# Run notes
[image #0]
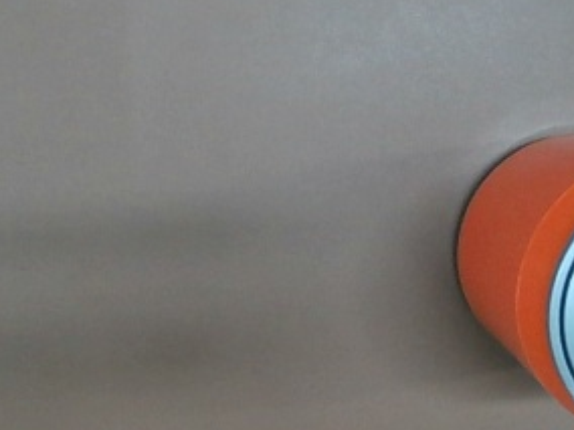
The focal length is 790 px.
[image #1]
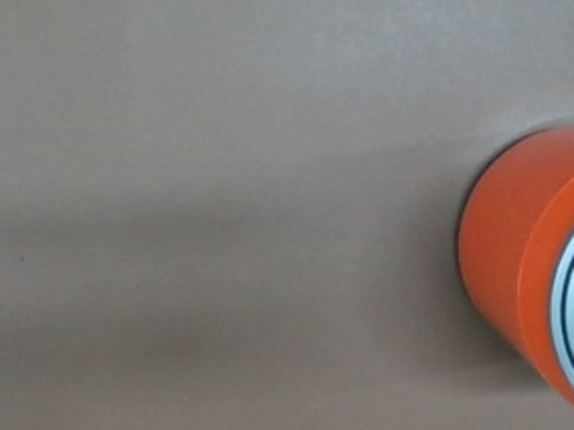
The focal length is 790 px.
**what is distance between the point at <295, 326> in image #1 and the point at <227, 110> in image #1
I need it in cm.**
18.5

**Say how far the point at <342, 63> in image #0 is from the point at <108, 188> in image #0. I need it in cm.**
21.2

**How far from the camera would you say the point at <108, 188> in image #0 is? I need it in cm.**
63.1

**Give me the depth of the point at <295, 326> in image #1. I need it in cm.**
64.7

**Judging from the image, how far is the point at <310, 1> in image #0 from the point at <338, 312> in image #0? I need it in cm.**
24.9

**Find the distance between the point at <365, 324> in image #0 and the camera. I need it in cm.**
64.5

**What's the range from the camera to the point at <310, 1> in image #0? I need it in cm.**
60.9

